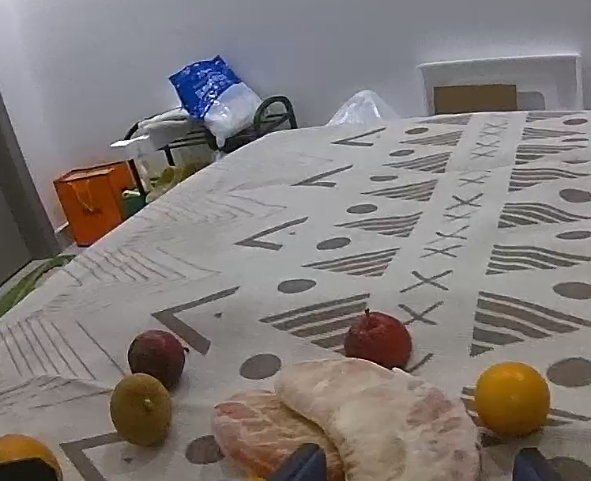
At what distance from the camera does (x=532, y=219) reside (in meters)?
0.29

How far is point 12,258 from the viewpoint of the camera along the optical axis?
2743mm

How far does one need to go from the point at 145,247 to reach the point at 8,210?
267.7 cm

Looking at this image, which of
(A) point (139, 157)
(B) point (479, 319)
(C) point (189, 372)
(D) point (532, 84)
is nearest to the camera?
(B) point (479, 319)

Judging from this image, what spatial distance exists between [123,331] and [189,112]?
174.3cm

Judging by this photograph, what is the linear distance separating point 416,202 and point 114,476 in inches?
9.13

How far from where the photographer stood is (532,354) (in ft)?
0.67

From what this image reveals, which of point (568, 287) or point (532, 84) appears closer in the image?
point (568, 287)

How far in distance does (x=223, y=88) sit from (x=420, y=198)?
1739 mm

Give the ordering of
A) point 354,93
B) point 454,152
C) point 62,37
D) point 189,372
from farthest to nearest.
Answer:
1. point 62,37
2. point 354,93
3. point 454,152
4. point 189,372

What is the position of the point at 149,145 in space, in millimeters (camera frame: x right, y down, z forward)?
(-541, -352, 2109)

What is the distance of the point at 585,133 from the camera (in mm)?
388

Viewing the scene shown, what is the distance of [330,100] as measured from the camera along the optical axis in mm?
1934

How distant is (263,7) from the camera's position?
1886mm

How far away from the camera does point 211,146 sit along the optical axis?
2066 millimetres

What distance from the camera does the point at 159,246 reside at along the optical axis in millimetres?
405

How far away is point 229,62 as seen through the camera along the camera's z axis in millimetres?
2047

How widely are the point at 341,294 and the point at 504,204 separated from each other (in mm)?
115

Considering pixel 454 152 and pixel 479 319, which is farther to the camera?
pixel 454 152

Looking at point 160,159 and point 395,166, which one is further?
point 160,159

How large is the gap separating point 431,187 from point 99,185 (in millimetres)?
2299

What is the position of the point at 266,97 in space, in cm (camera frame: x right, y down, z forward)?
(-11.3, -50.1, 204.5)

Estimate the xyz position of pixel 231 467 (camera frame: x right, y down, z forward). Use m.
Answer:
(-0.025, 0.080, 0.201)
